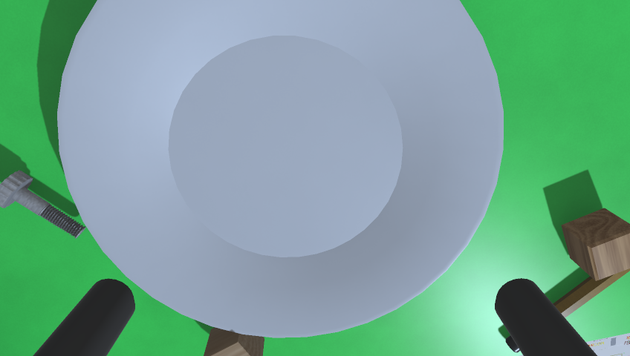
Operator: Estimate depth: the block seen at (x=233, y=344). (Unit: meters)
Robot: 0.226 meters.
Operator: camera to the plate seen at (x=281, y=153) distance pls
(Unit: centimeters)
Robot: 20.5 centimeters.
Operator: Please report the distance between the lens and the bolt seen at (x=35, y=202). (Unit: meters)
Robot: 0.202 meters.
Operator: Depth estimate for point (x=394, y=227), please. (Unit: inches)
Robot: 8.6 inches.
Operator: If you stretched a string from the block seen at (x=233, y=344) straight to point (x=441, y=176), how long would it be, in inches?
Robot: 5.8 inches.
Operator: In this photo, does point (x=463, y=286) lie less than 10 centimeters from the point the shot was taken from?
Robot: Nope.
